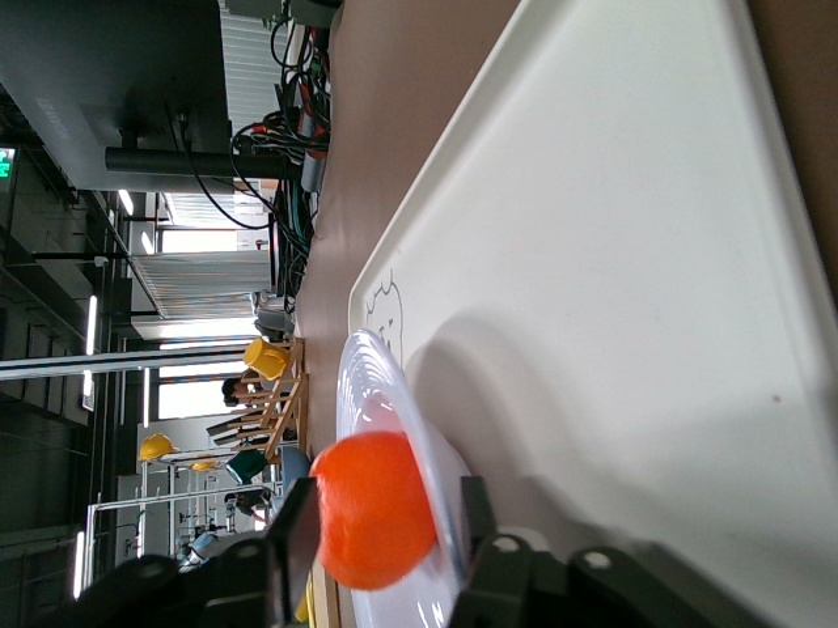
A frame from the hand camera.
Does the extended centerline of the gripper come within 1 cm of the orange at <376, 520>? No
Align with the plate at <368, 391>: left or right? Left
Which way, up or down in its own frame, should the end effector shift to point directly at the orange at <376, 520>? Down
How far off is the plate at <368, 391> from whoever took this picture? ~28 cm
